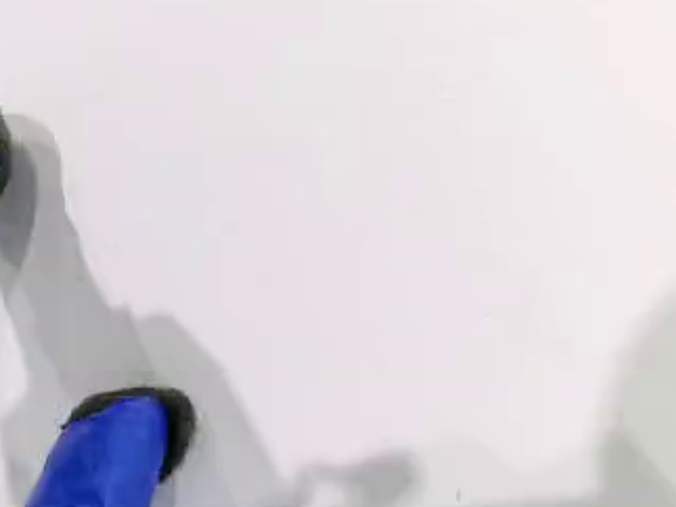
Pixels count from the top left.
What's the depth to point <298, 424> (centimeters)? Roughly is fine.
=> Approximately 13 centimeters.
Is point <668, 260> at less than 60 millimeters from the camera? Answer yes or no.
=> no
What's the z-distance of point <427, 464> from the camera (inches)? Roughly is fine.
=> The camera is 5 inches from point <427, 464>.
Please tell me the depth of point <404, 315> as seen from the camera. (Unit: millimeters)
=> Maybe 125 millimeters.
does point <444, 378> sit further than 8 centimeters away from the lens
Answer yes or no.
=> yes
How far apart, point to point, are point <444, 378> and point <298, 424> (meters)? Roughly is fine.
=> About 0.02 meters.
